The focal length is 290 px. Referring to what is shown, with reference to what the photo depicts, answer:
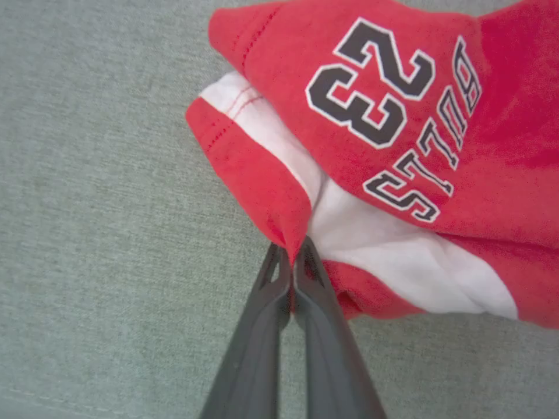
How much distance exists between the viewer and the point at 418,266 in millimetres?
94

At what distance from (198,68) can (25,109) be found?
7.2 centimetres

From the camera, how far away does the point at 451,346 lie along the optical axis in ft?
0.39

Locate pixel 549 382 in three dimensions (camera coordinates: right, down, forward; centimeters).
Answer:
(12.1, 7.8, 11.6)

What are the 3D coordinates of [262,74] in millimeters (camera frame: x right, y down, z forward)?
(-6, -46, 98)

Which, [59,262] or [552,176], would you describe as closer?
[552,176]

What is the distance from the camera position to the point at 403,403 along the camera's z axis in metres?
0.12

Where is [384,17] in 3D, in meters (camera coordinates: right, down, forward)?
(0.035, -0.064, 0.091)

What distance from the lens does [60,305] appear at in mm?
124

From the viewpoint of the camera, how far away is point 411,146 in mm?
94

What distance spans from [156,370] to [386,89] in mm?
139

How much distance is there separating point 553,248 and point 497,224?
22mm

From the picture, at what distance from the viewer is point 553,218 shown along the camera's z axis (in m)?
0.09

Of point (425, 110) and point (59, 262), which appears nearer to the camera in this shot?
point (425, 110)

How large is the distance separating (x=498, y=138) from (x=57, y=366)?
0.20 m

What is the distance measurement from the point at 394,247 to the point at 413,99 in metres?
0.05

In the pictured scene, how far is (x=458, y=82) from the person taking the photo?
9.6 cm

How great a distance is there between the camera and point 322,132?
0.10 m

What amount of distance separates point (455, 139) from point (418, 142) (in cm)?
2.0

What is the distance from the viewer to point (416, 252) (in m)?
0.10

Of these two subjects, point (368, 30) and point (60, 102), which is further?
point (60, 102)
